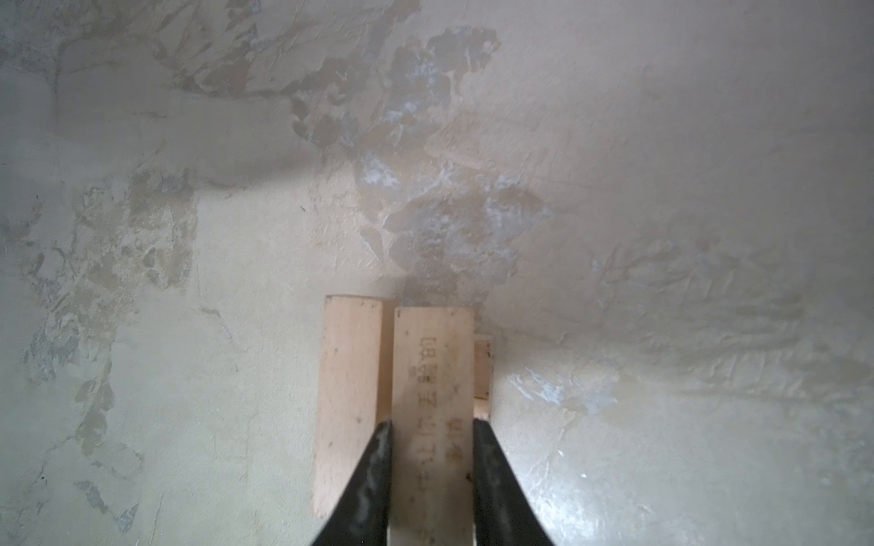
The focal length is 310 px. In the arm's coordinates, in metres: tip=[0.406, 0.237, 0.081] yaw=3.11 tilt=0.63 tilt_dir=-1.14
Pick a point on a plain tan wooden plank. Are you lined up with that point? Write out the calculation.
Plain tan wooden plank: at (432, 389)
Where the gripper would land if lowered straight down: (428, 444)
Offset right in the picture ≈ 0.003 m
Offset up in the picture ≈ 0.017 m
Picture right, in the arm's axes = (cos(yaw), sin(yaw)) = (cos(3.11), sin(3.11)) = (-1.000, 0.032)
Picture up, in the arm's axes = (-sin(yaw), cos(yaw)) = (-0.032, -1.000)
Move = offset right * picture right + offset up * picture up = 0.003 * (-1.000, 0.032) + 0.017 * (-0.032, -1.000) = (-0.004, -0.017) m
New position = tip + move = (0.406, 0.237) + (-0.004, -0.017) = (0.402, 0.220) m
Length of the move = sqrt((-0.004)^2 + (-0.017)^2) = 0.017 m
Lined up (within 0.02 m)? 0.017 < 0.02, so yes
